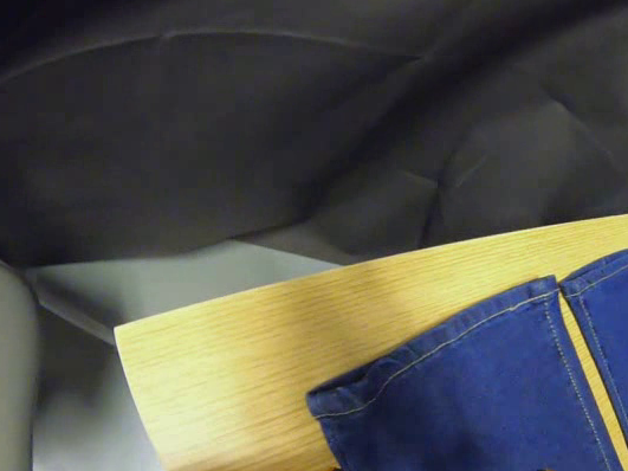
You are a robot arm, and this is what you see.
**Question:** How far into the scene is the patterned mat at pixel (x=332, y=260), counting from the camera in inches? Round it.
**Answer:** Not in frame

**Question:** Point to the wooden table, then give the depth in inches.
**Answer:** (x=243, y=359), 7 in

